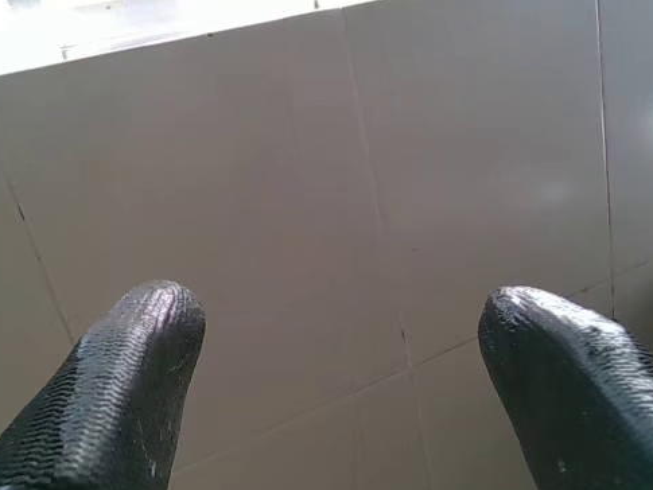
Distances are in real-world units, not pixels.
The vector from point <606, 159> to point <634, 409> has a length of 15.3 in.
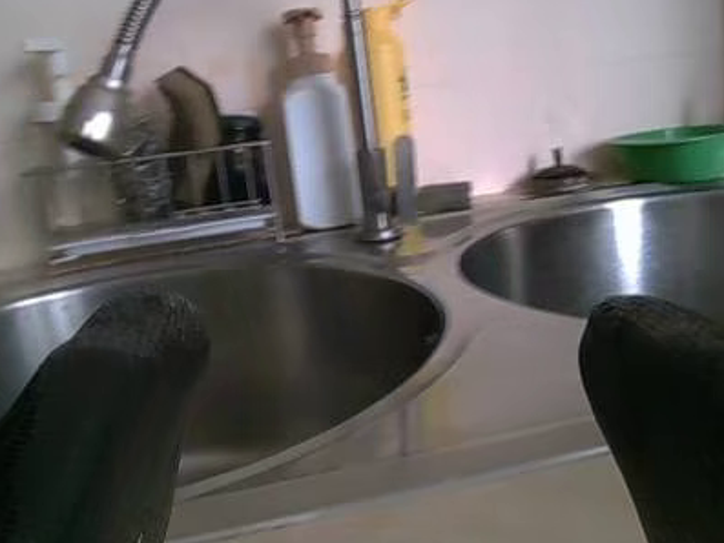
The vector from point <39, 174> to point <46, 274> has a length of 3.3 in.
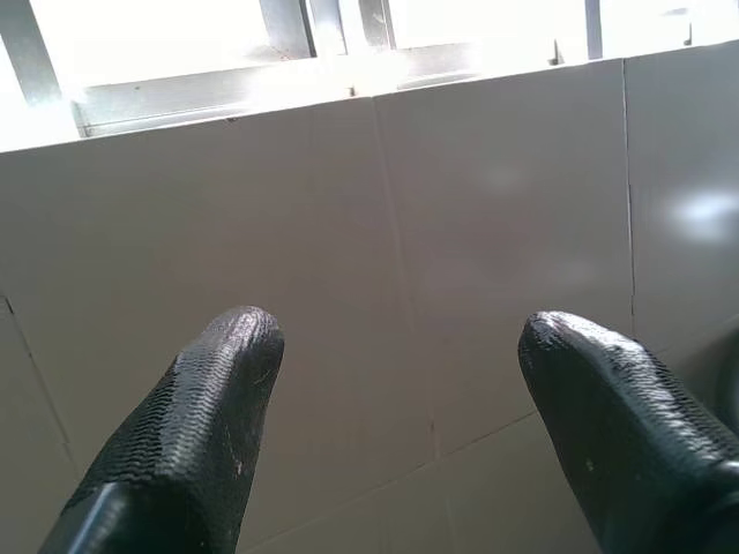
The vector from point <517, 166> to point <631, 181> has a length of 4.1 in.
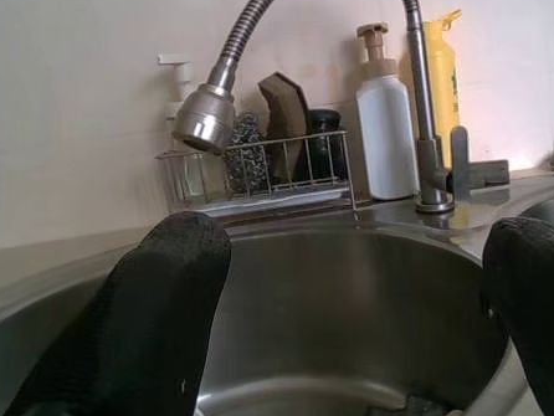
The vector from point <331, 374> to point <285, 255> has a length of 4.8 in.
